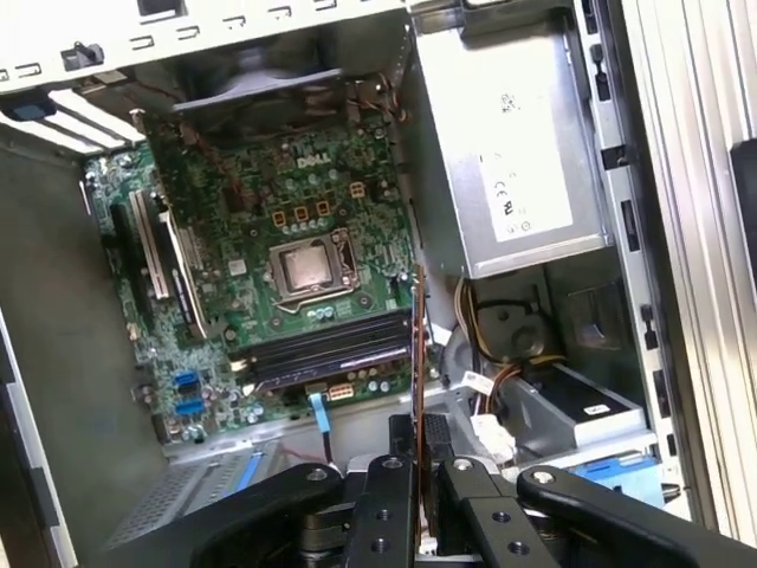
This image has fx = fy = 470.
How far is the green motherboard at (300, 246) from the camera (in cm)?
38.5
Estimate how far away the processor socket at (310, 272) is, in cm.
37.9
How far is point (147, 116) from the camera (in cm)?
31.1
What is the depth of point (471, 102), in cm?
24.2
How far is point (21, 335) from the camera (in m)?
0.270
